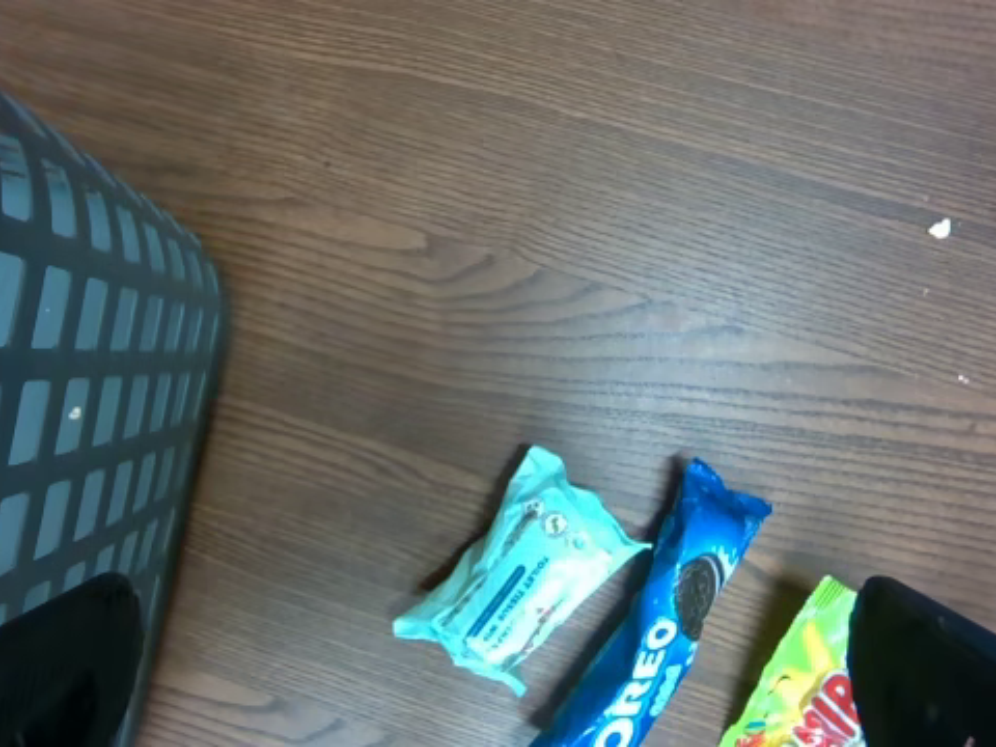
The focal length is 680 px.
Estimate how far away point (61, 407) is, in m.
0.227
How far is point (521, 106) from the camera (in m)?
0.389
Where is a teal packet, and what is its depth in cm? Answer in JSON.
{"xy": [555, 546], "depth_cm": 35.7}
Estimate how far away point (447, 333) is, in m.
0.392
